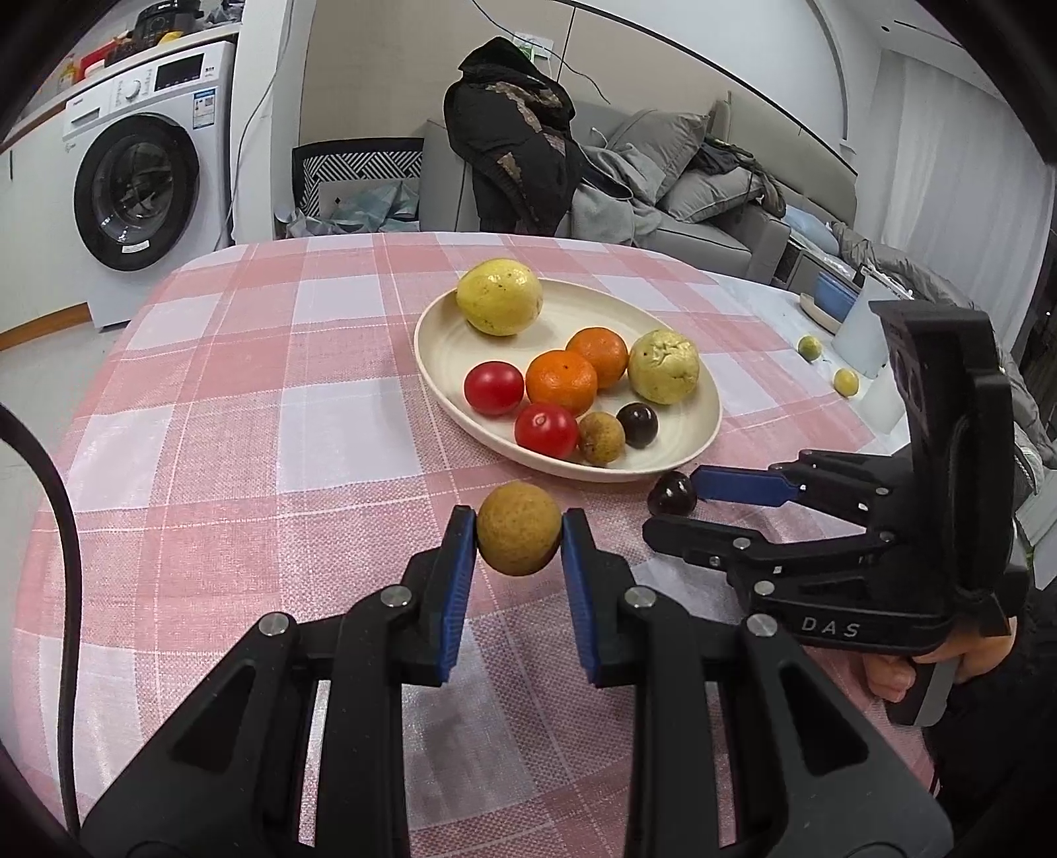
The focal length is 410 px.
**How wide does the hand have to open to take the wrinkled pale-yellow fruit at column 497, row 296 (cm)? Number only.**
5.2

**The round cream-coloured plate at column 449, row 346 is how far from the camera (cm)? Number only.**
25.5

**How far away does the pink-and-white checked cloth sit from the point where this was shot (cm)? Number only.**
17.3

